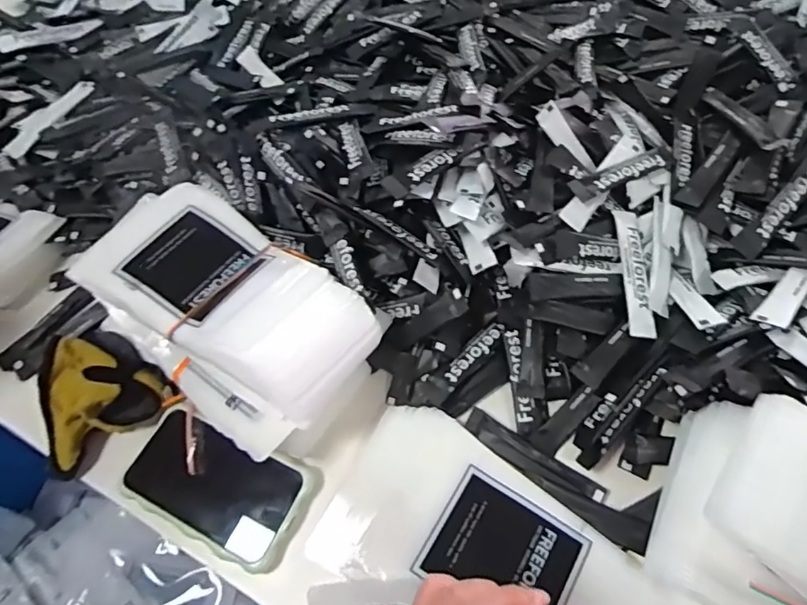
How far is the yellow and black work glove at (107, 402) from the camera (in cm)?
45.8
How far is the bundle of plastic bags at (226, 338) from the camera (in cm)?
45.6
